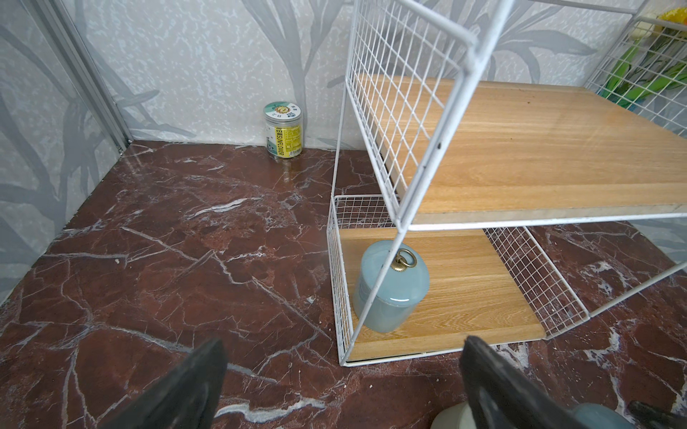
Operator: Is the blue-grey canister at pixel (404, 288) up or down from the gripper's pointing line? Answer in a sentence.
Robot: For pointing at the blue-grey canister at pixel (404, 288), the required vertical shift in the gripper frame is down.
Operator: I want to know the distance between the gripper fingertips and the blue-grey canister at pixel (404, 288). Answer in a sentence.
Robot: Measured at the fingertips, my distance to the blue-grey canister at pixel (404, 288) is 18.1 cm.
